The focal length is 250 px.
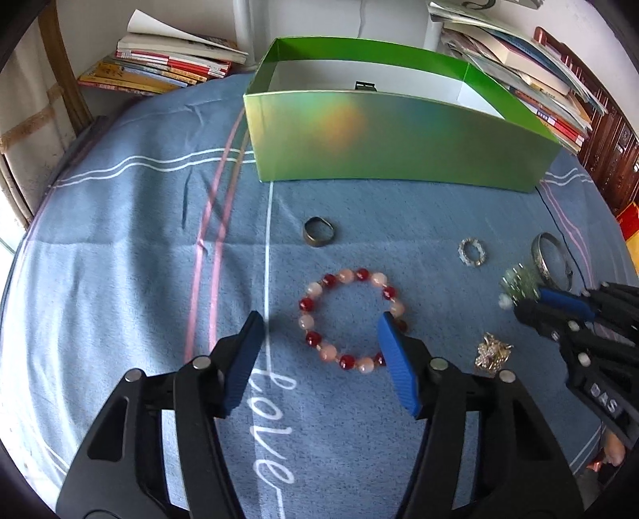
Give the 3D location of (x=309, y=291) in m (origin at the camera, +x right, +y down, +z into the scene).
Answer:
(-0.006, 0.021, 0.136)

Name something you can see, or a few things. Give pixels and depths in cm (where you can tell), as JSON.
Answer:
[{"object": "red-and-pink beaded bracelet", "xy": [348, 319]}, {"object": "blue striped bedsheet", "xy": [120, 248], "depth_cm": 14.3}]

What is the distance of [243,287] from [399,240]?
0.102 metres

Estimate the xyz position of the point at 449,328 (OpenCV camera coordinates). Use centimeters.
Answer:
(7.6, 4.4, 12.4)

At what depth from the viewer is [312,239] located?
0.483 feet

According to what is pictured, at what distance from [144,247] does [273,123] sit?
123 millimetres

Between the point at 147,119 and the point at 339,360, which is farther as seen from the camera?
the point at 147,119

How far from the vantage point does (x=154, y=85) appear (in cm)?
26.5

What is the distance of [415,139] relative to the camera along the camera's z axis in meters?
0.145

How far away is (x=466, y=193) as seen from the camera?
180 mm

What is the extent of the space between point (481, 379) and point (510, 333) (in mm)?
86

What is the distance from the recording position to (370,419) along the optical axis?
3.96 inches

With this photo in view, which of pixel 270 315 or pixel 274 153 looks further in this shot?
pixel 274 153

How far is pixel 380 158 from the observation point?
161mm

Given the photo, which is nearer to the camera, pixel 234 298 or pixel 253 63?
pixel 234 298

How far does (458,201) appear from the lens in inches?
6.86

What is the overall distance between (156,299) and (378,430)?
0.147m

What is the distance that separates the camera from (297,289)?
136mm
